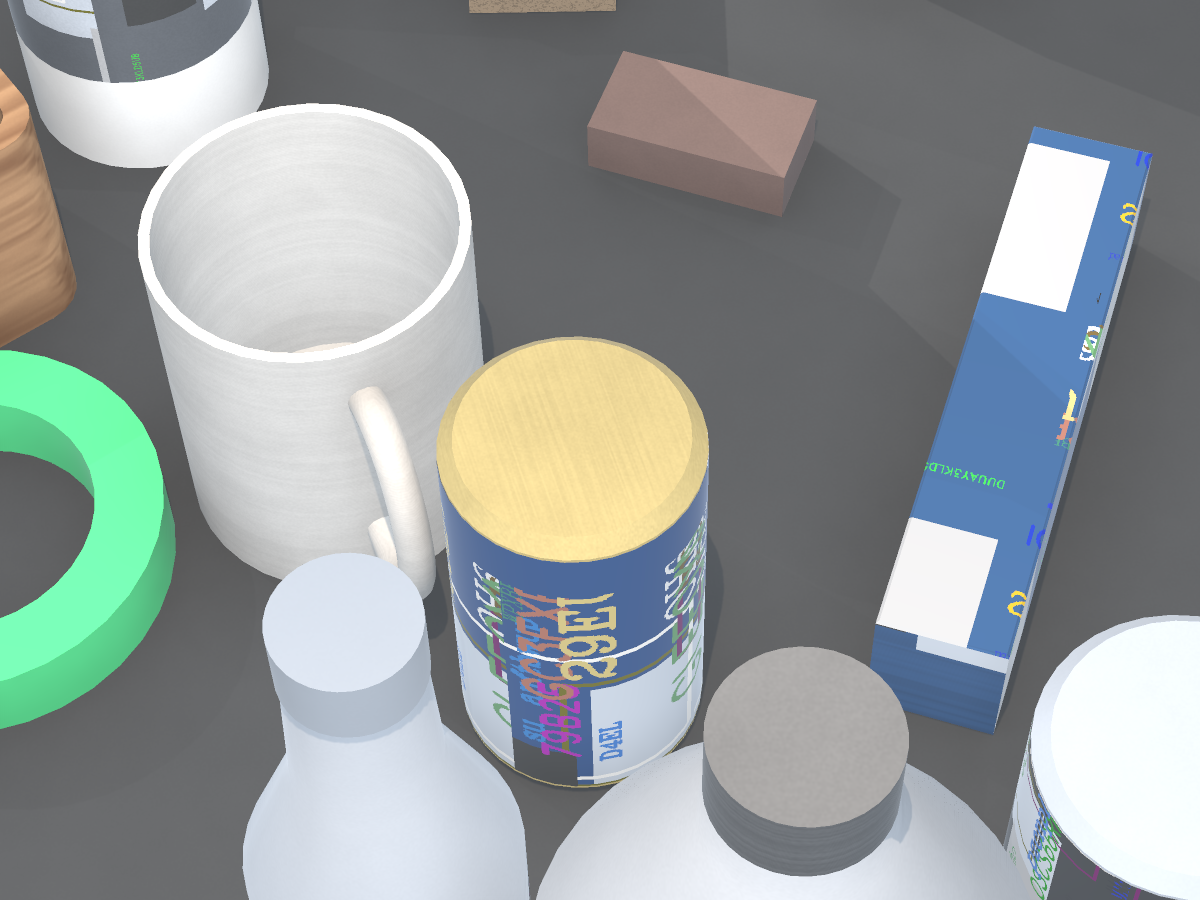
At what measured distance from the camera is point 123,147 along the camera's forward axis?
868 millimetres

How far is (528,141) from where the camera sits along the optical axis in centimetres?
87.9

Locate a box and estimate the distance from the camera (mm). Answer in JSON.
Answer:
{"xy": [1009, 431], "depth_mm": 761}

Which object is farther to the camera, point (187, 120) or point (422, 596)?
point (187, 120)

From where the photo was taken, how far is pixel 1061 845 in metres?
0.626

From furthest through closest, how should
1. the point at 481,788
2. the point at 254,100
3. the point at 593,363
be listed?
the point at 254,100, the point at 593,363, the point at 481,788

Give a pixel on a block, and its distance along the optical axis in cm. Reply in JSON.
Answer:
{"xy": [701, 133], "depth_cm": 85.6}

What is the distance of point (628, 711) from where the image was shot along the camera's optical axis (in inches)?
28.12

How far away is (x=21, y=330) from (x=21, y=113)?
0.080m

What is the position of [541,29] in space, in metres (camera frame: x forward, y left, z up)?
(0.907, 0.019, 0.138)

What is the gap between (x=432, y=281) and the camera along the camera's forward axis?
2.580 feet

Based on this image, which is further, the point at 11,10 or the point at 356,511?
the point at 11,10

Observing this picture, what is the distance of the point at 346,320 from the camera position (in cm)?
82.1

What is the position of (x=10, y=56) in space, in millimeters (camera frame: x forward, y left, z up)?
(904, 193, 129)

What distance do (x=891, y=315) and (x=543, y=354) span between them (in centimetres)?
18.9

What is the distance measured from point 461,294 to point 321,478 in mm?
65

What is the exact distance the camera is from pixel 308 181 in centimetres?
76.8

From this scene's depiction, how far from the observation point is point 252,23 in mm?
865

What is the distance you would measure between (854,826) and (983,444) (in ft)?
1.219
